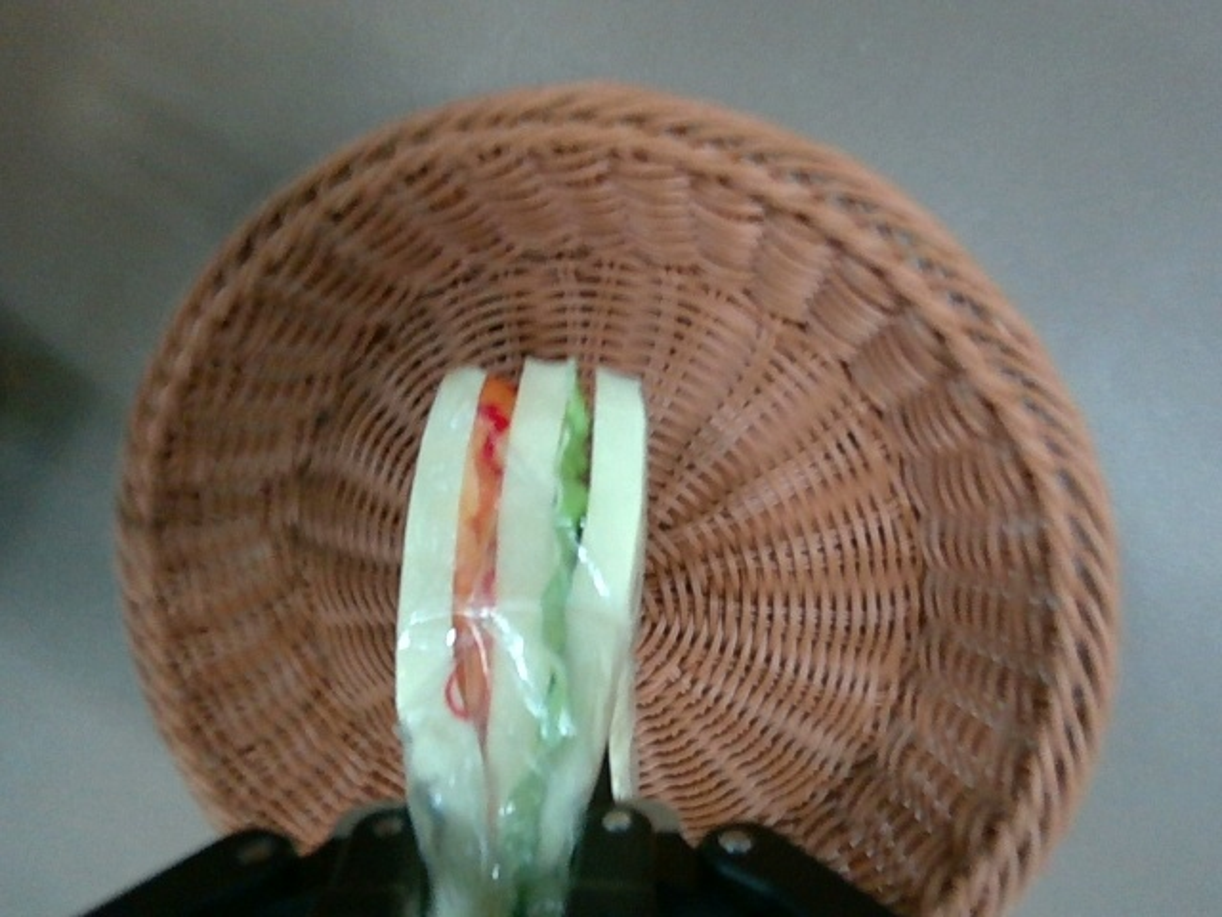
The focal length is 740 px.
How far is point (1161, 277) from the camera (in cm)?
21.5
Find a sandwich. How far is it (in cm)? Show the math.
Pixel: (520, 631)
Opposite edges: (396, 633), (632, 643)
Span in the image = √((632 − 396)² + (643 − 633)²) = 236 px
Actual span ≈ 3.9 cm
Distance = focal length × actual span ÷ span in the image = 740 × 3.9 ÷ 236 = 12.2 cm
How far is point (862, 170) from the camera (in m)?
0.17
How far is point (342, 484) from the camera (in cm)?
25.8
